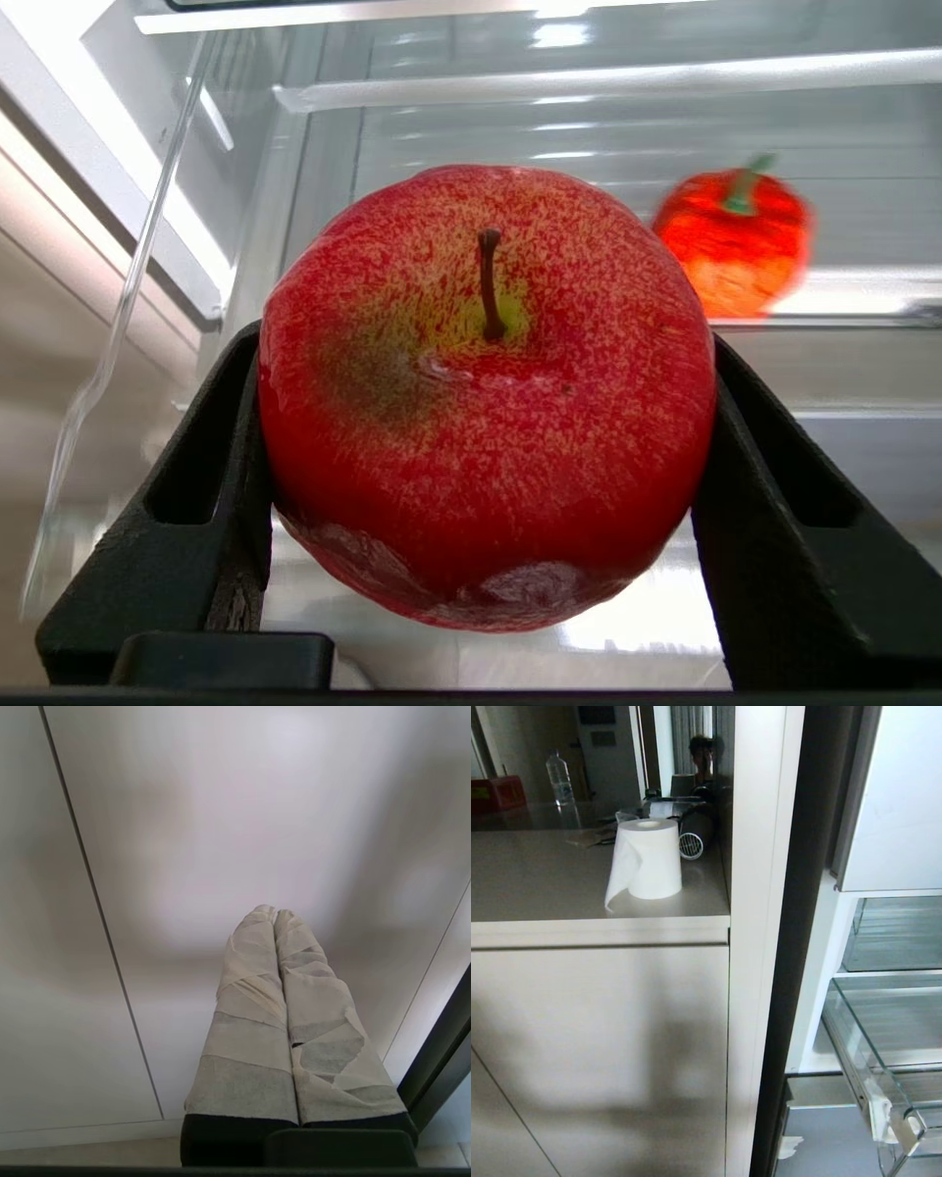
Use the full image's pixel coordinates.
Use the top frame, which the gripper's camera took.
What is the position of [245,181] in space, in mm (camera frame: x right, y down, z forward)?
(-142, -108, 384)

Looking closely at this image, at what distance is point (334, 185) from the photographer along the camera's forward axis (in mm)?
410

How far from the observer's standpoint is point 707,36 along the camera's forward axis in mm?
454

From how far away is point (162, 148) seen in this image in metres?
0.343

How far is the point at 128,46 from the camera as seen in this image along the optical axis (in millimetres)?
294

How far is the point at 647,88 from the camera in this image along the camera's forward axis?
0.444 m

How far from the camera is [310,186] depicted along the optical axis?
1.324ft

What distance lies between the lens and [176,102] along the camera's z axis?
331 mm

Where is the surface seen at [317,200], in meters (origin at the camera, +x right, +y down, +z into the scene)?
(-0.102, -0.101, 0.407)

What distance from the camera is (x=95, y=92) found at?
296mm

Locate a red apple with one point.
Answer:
[487,391]
